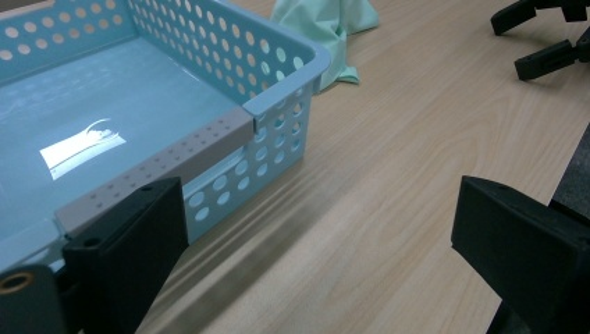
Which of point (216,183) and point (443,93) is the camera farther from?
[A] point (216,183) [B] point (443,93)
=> [B] point (443,93)
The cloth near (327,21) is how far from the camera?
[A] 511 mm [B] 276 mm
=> [B] 276 mm
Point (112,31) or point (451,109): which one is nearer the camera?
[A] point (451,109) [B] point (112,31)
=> [A] point (451,109)
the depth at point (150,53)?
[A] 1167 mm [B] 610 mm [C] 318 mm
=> [C] 318 mm
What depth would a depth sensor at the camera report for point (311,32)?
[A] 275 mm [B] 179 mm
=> [A] 275 mm
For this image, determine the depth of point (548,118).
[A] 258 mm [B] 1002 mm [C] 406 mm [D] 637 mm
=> [A] 258 mm
